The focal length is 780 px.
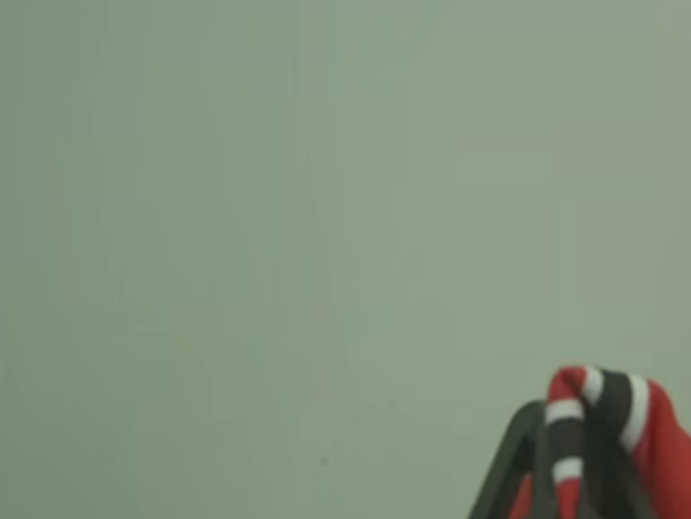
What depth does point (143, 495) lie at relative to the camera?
0.512 m

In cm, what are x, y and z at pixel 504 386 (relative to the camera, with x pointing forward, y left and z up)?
(50.3, -10.4, -8.3)

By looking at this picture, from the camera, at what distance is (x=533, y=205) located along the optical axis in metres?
0.488

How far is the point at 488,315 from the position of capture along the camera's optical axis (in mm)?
497

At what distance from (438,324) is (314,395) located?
91 mm

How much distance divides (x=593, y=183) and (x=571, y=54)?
0.078 m

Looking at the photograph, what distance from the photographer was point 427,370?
502 millimetres

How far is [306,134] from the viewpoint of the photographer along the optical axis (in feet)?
1.585

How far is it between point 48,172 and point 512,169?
26.1 cm

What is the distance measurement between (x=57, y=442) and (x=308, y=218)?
0.204m

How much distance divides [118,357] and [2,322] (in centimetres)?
6.3

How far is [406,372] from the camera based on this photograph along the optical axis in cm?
50.2

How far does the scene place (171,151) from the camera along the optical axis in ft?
1.592

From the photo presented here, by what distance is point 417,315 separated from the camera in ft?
1.631

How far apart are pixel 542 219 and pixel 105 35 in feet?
0.860

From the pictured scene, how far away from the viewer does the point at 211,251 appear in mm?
493

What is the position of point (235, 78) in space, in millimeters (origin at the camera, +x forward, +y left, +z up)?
(479, 57, 98)

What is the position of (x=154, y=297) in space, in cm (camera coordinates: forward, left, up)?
(49.7, 10.8, -2.5)
